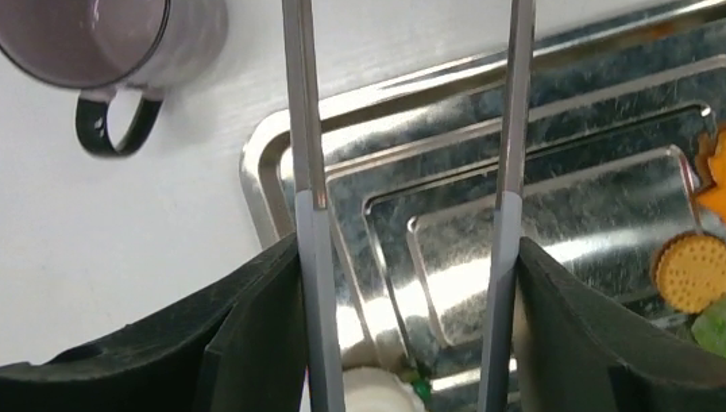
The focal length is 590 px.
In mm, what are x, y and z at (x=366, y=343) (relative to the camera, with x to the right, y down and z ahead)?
(3, 87, 379)

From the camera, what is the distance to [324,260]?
129 millimetres

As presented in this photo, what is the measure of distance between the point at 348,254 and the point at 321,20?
0.469 feet

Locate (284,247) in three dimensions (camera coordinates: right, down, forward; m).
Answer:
(-0.017, 0.009, 0.131)

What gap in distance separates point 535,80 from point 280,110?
0.155 m

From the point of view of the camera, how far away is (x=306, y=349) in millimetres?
129

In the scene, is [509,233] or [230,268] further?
[230,268]

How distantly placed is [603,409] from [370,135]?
30.4 cm

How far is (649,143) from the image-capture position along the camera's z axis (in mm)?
337

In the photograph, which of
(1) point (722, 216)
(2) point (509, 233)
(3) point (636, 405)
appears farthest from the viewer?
(1) point (722, 216)

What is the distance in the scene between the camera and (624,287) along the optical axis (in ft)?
1.161

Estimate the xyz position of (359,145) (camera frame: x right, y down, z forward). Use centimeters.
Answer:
(-0.1, -3.7, 35.8)

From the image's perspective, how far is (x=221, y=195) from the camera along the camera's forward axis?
0.376 metres

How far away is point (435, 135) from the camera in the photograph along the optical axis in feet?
1.154

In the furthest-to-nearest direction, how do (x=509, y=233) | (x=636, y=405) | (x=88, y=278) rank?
(x=88, y=278), (x=509, y=233), (x=636, y=405)

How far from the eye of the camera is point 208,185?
37.6 cm

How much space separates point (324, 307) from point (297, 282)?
1.0 centimetres

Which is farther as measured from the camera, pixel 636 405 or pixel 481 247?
pixel 481 247

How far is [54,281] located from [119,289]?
42 millimetres

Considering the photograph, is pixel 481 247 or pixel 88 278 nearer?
pixel 481 247

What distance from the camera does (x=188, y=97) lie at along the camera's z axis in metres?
0.368

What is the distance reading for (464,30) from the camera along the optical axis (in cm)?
34.2

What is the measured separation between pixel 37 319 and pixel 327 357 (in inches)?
13.50
